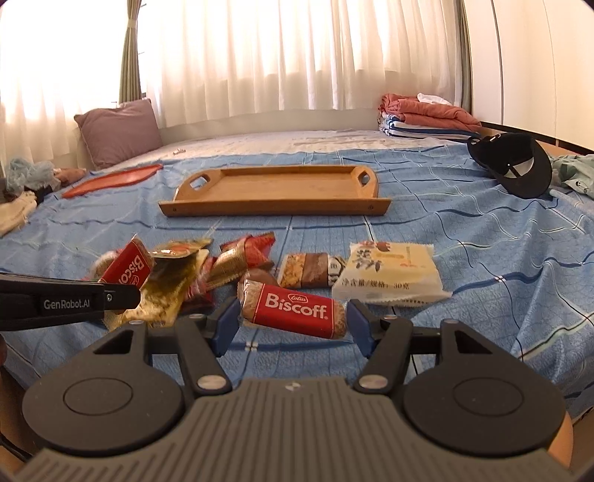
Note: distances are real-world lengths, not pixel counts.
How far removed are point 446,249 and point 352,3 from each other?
1.819 meters

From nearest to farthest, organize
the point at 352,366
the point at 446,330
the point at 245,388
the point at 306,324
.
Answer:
the point at 245,388
the point at 446,330
the point at 306,324
the point at 352,366

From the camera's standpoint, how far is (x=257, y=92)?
5.276 feet

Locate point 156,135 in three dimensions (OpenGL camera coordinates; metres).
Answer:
(-0.952, 0.705, -1.659)

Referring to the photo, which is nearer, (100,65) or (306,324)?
(306,324)

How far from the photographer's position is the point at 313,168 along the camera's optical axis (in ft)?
2.038

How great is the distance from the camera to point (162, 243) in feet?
1.137

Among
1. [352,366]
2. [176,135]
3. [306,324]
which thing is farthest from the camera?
[176,135]

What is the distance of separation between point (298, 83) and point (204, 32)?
76.3 centimetres

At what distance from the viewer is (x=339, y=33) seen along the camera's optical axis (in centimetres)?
137.6

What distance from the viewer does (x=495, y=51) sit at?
884 millimetres

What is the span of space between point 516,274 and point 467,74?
180.6 centimetres

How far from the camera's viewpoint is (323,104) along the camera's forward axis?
160.4 centimetres

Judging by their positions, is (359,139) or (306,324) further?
(359,139)

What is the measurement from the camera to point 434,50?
1.362m

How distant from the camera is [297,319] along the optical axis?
14.0cm

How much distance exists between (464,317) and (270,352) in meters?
0.141

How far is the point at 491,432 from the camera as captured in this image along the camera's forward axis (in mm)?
33

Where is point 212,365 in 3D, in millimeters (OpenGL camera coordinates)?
(-21, -33, -64)

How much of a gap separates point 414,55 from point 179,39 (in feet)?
5.216

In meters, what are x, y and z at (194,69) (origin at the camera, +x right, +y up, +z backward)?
(-0.673, 1.137, -1.548)

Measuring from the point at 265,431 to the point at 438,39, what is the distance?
210.3 cm

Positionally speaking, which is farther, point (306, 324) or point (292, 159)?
point (292, 159)
